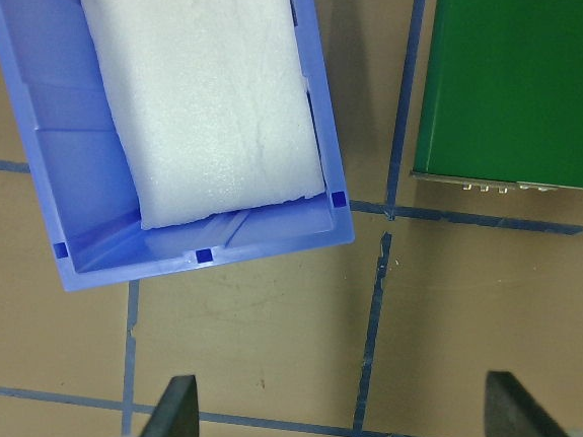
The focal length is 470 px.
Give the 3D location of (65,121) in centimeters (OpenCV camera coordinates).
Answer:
(-16.3, -7.0, 34.2)

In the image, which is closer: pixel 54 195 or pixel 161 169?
pixel 54 195

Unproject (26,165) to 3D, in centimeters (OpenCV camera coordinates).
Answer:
(-25.2, -5.0, 45.2)

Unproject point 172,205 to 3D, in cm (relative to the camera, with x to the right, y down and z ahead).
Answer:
(-10.4, -1.2, 41.6)

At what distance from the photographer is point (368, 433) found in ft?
1.60

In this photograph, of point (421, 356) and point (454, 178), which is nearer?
point (454, 178)

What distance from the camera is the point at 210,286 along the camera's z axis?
1.531 feet

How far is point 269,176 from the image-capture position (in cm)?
41.1

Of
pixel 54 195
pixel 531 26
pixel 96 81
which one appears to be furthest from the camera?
pixel 96 81

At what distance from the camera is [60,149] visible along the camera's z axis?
0.33 meters

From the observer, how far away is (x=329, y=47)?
41.8cm

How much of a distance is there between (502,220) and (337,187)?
220 millimetres

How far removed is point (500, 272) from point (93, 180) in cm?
37.3

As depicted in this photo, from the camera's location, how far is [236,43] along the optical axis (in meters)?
0.39

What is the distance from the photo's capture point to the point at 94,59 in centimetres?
40.0

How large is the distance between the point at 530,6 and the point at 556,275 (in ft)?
0.82

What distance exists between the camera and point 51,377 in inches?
19.43

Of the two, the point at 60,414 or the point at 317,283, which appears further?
the point at 60,414

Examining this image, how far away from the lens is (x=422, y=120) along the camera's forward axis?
14.49 inches

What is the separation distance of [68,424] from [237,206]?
1.016 feet

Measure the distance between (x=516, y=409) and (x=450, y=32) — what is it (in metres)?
0.30

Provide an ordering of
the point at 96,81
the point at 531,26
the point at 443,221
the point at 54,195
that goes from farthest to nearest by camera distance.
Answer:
the point at 443,221, the point at 96,81, the point at 531,26, the point at 54,195

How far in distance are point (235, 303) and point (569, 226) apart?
32.9cm
